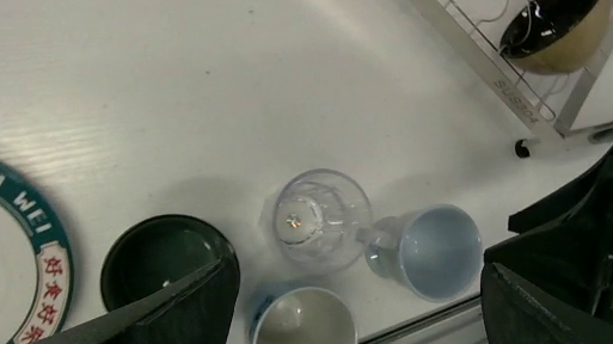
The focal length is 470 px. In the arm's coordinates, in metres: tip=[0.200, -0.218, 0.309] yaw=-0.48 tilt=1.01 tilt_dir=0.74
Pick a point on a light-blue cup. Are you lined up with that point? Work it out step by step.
Light-blue cup: pixel (304, 339)
Going straight down, the gripper lands at: (230, 247)
Offset right in the picture ≈ 0.067 m
Offset up in the picture ≈ -0.079 m
Picture right, in the arm's axes = (cos(yaw), sin(yaw)) = (cos(-0.48), sin(-0.48)) = (0.887, -0.462)
Picture up, in the arm's axes = (-sin(yaw), cos(yaw)) = (0.462, 0.887)
Move = offset right · picture right + offset up · picture up = 0.067 · (0.887, -0.462) + (-0.079) · (0.462, 0.887) = (0.023, -0.101) m
New position = tip + move = (0.200, -0.218) + (0.023, -0.101) = (0.223, -0.319) m
Length of the move = √(0.023² + (-0.101)²) = 0.104 m
Lined up (within 0.02 m)? 0.104 ≥ 0.02, so no
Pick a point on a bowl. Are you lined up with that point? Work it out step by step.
Bowl: pixel (164, 247)
Going straight down, the gripper lands at: (230, 247)
Offset right in the picture ≈ -0.039 m
Offset up in the picture ≈ -0.002 m
Picture right, in the arm's axes = (cos(yaw), sin(yaw)) = (cos(-0.48), sin(-0.48)) = (0.887, -0.462)
Picture up, in the arm's axes = (-sin(yaw), cos(yaw)) = (0.462, 0.887)
Move = offset right · picture right + offset up · picture up = -0.039 · (0.887, -0.462) + (-0.002) · (0.462, 0.887) = (-0.036, 0.016) m
New position = tip + move = (0.200, -0.218) + (-0.036, 0.016) = (0.164, -0.202) m
Length of the move = √((-0.036)² + 0.016²) = 0.039 m
Lined up (within 0.02 m)? 0.039 ≥ 0.02, so no
